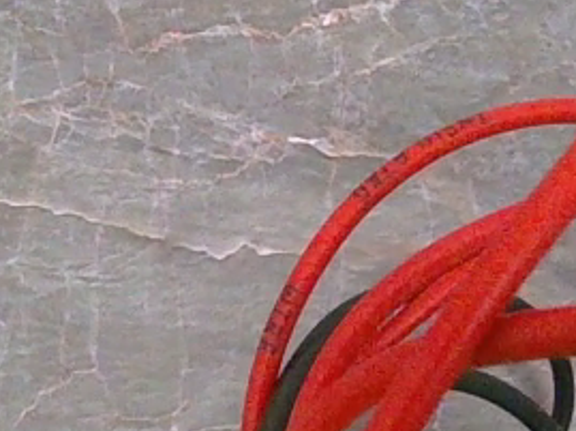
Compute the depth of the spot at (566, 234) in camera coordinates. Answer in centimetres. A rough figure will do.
That's 15 cm.
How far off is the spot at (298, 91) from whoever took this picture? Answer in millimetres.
The depth is 160 mm.
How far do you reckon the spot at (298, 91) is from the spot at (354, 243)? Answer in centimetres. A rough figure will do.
I'd say 3 cm.
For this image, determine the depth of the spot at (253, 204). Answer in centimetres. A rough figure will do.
Approximately 16 cm.
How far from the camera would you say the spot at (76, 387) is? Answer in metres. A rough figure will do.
The spot at (76, 387) sits about 0.15 m away.
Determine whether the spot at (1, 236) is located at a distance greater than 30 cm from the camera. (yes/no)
No.
